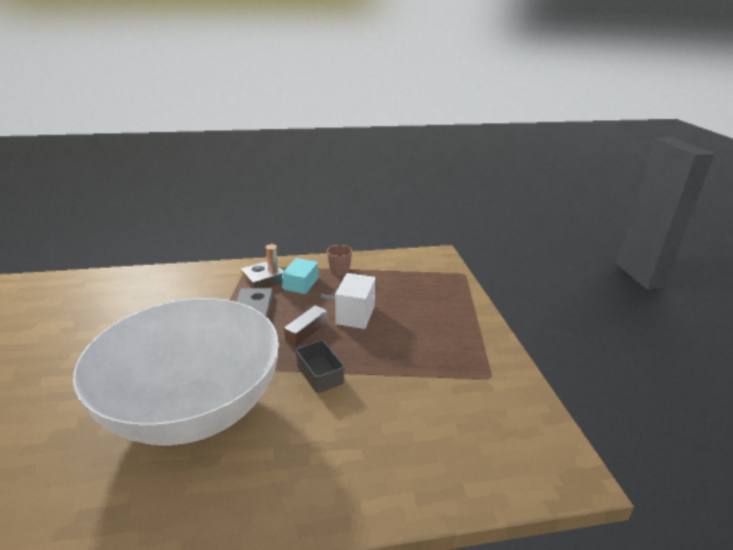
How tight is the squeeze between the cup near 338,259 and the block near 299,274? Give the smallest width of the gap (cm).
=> 2.7
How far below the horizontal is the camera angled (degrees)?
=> 31
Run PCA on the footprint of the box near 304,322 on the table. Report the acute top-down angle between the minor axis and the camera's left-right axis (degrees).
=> 34
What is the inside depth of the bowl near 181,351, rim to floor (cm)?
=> 10.2
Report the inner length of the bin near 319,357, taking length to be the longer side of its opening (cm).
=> 7.3
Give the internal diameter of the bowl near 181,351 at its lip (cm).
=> 24.9
